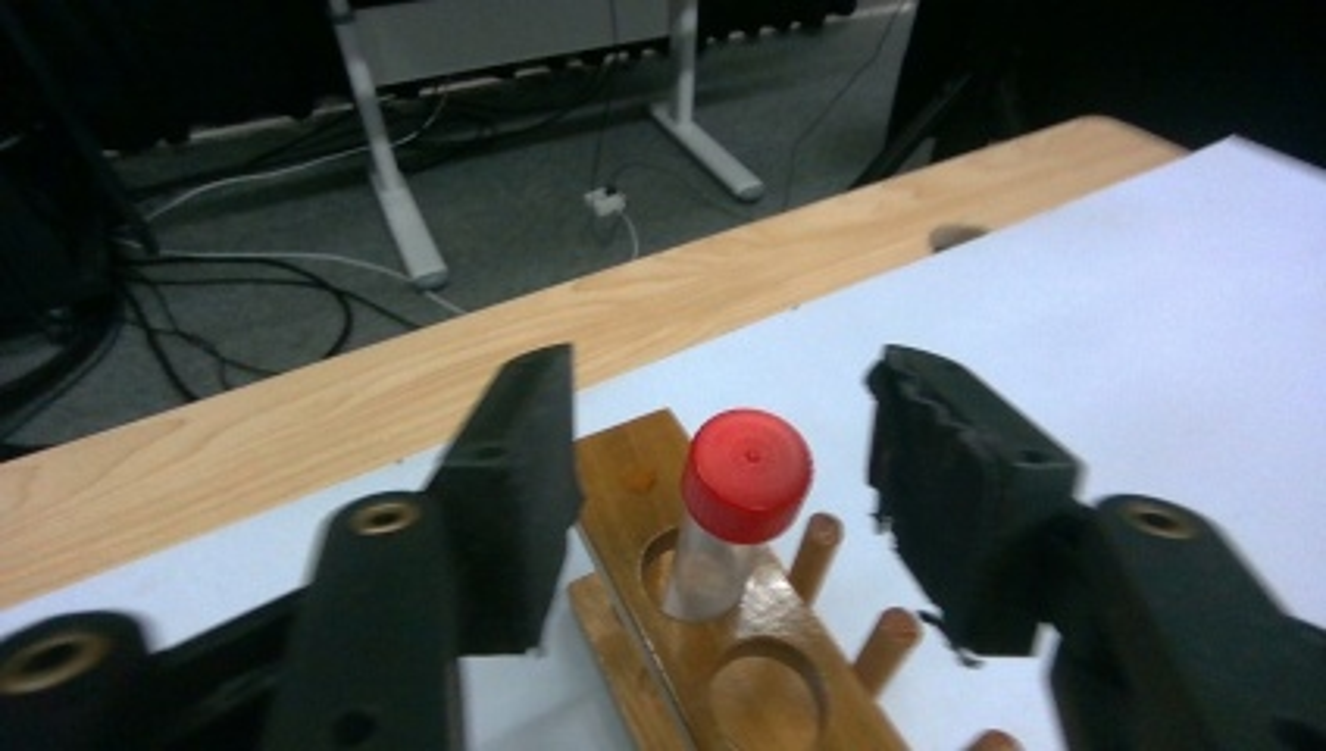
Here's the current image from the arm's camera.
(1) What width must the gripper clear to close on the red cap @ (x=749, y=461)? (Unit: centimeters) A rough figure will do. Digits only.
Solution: 2
